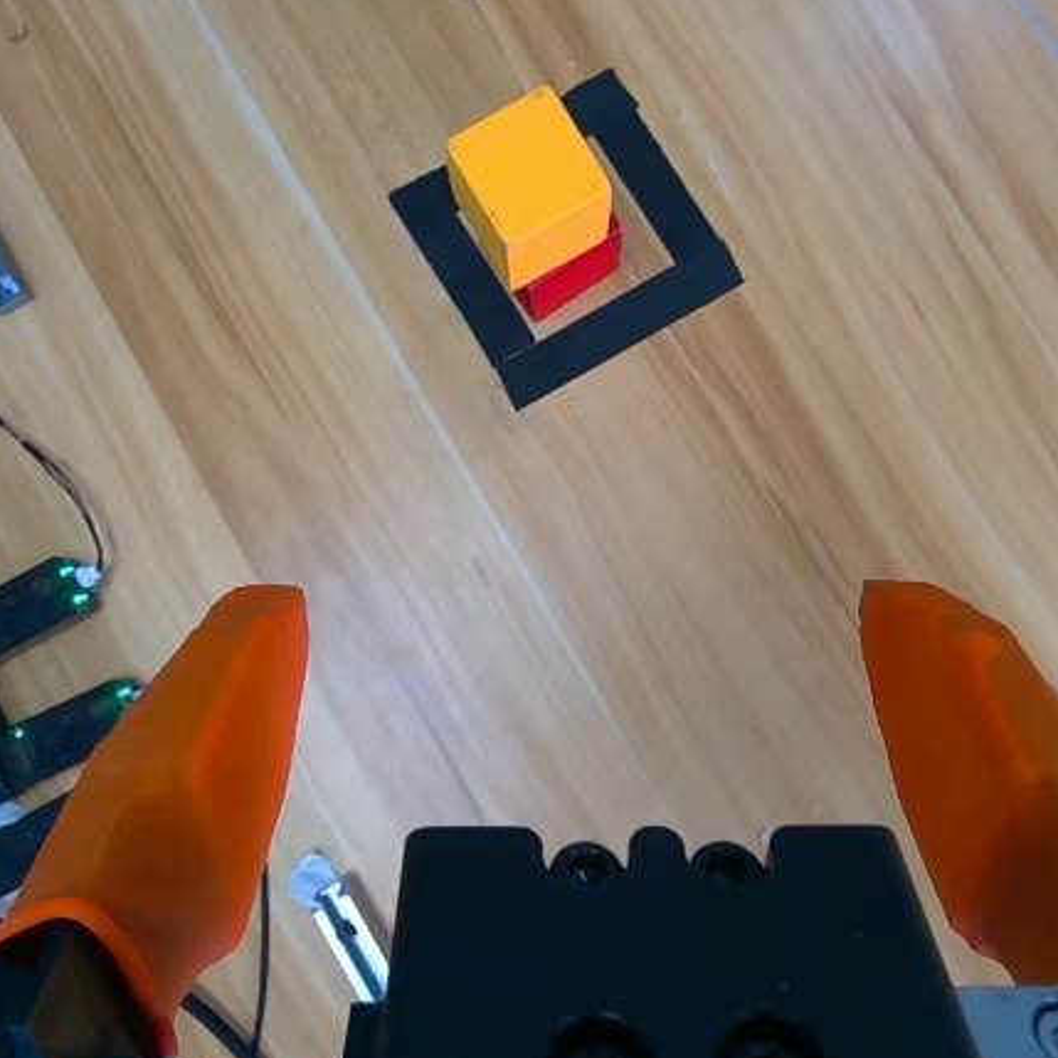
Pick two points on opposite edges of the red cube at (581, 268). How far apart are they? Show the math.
Actual size ≈ 4.4 cm
Edge pixels: (528, 311), (623, 236)
Size in the image = sqrt((623 - 528)^2 + (311 - 236)^2) = 121 px
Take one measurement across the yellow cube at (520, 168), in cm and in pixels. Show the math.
Actual size ≈ 5.1 cm
Edge pixels: (489, 114), (571, 257)
Size in the image = sqrt((571 - 489)^2 + (257 - 114)^2) = 165 px
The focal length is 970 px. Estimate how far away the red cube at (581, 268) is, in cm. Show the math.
Depth = focal length * actual size / size in the image = 970 * 4.4 / 121 = 35.3 cm
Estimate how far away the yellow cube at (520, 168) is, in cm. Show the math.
Depth = focal length * actual size / size in the image = 970 * 5.1 / 165 = 30.0 cm
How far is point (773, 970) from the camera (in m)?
0.071
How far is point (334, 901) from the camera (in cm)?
35.9
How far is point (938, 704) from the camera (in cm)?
12.2
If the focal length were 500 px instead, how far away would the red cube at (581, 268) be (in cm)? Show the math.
Depth = focal length * actual size / size in the image = 500 * 4.4 / 121 = 18.2 cm
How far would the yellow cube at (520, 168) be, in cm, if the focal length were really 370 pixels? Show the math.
Depth = focal length * actual size / size in the image = 370 * 5.1 / 165 = 11.4 cm
